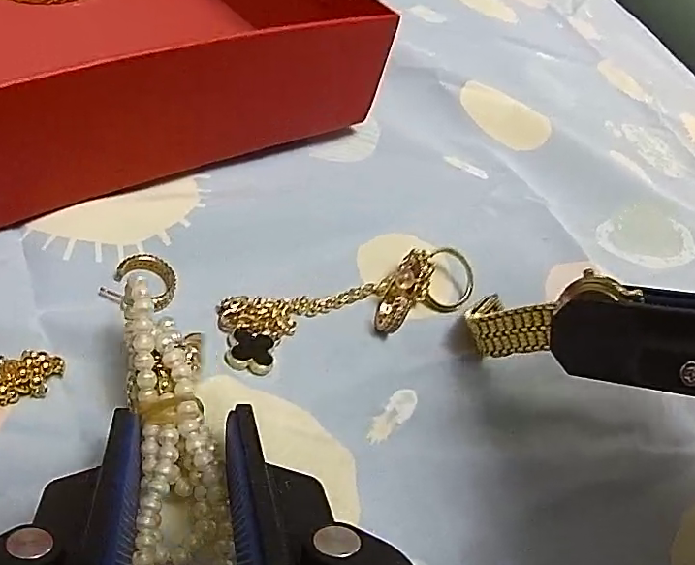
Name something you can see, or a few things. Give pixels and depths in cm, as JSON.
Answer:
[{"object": "spotted cloth", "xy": [525, 134], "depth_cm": 28.3}]

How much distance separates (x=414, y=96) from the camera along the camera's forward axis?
273 mm

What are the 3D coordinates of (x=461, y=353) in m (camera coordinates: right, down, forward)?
(0.036, 0.021, 0.184)

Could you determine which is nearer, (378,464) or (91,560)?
(91,560)

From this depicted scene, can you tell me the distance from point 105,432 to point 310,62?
0.130 m

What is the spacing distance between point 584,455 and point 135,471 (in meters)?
0.138

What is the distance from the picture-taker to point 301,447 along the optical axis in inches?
5.73

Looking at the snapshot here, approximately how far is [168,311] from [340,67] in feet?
0.340

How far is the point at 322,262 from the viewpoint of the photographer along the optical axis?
0.618ft

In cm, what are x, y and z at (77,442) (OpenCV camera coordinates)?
(-6.1, 3.8, 12.6)

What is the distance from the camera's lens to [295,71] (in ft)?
0.607

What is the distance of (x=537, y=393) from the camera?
0.601 feet

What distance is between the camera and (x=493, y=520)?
0.150 meters

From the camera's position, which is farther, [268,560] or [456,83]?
[456,83]

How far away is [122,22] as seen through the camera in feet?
0.796

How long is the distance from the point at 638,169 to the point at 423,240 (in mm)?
188

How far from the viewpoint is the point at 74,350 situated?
140 mm

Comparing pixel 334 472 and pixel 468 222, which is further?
pixel 468 222
